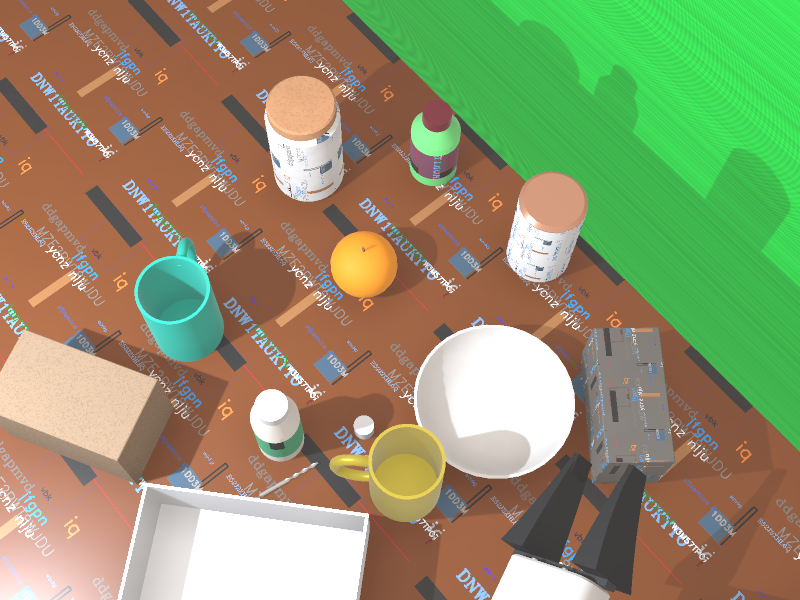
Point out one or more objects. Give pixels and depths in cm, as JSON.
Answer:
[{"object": "bottle", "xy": [434, 144], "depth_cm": 112.4}, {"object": "mug", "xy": [399, 471], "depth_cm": 106.5}]

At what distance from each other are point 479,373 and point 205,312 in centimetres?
27.7

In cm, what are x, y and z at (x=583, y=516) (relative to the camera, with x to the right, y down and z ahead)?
(17.5, 20.6, 105.5)

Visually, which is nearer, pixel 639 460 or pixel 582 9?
pixel 639 460

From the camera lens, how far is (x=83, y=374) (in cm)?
101.3

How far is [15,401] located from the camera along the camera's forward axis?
1.002 metres

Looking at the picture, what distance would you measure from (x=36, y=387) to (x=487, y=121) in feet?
3.171

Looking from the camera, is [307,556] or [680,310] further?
[680,310]

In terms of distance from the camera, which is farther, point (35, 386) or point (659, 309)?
point (659, 309)

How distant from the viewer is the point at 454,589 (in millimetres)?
1026

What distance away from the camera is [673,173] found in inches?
56.29

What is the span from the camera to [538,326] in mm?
1131

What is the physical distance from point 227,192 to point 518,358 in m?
0.359

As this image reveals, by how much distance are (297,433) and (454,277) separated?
245 millimetres

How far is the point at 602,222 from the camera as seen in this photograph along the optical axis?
166.9cm

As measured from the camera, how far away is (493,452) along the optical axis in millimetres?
1073

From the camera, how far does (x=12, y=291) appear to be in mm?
1138

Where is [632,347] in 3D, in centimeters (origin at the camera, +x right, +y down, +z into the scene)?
(21.8, 4.5, 104.1)
